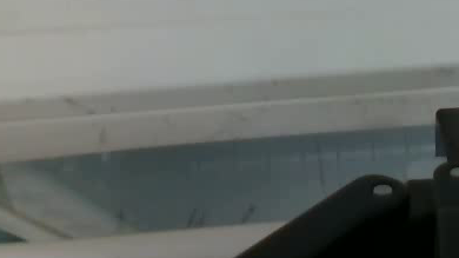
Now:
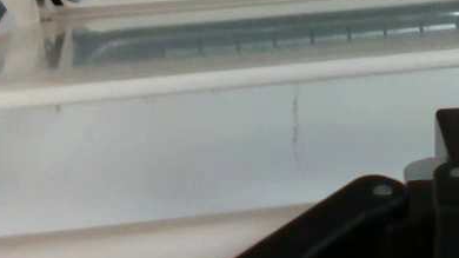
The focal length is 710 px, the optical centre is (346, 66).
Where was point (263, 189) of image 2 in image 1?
out of view
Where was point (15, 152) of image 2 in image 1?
out of view
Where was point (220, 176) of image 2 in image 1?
out of view
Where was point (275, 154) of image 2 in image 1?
out of view
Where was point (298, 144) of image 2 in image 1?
out of view
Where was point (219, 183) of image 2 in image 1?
out of view
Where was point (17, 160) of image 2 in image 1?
out of view
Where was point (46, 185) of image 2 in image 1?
out of view
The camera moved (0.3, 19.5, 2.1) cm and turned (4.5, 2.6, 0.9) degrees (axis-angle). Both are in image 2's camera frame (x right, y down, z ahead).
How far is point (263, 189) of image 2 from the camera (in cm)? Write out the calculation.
In image 1: out of view, so can't triangulate
Depth ≈ 43.2 cm
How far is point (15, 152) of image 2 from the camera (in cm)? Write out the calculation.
In image 1: out of view, so can't triangulate
Depth ≈ 44.4 cm
